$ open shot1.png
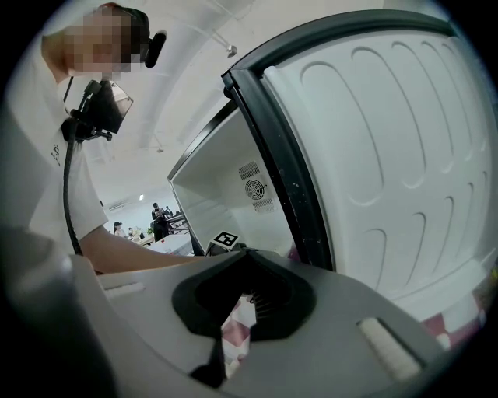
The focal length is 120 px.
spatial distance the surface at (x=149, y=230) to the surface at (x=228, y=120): 168.7 inches
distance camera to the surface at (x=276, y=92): 3.6 inches
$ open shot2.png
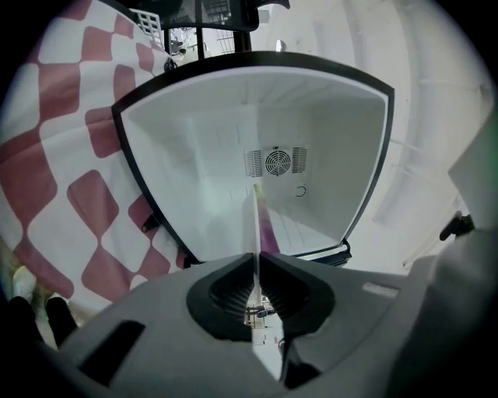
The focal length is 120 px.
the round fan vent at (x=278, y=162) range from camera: 15.0 inches
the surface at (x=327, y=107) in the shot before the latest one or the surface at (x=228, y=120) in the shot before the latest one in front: The surface at (x=327, y=107) in the shot before the latest one
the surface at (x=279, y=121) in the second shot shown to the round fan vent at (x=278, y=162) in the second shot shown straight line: 5.1 inches
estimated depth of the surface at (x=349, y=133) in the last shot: 7.8 inches
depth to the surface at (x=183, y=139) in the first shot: 151.8 inches
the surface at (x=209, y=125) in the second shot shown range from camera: 11.9 inches
